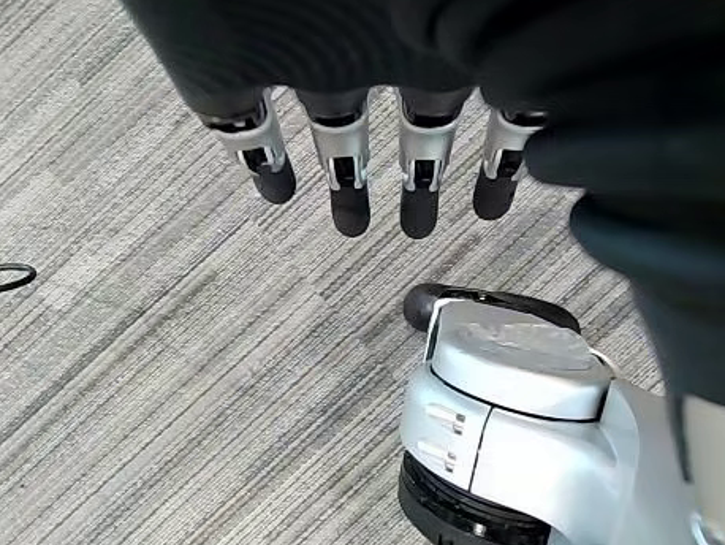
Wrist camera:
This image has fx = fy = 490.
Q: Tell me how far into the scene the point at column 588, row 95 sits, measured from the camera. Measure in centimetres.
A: 5.3 centimeters
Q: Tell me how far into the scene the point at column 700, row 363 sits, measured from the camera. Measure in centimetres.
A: 7.0 centimeters
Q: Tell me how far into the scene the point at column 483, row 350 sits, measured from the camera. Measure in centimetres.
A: 24.9 centimeters
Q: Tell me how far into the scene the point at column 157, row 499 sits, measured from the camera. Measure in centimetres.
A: 57.2 centimeters
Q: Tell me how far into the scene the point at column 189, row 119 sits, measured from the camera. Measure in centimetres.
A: 58.0 centimeters
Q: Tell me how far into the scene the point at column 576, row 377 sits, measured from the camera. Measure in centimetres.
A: 22.9 centimeters
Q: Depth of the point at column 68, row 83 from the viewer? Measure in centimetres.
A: 59.7 centimeters
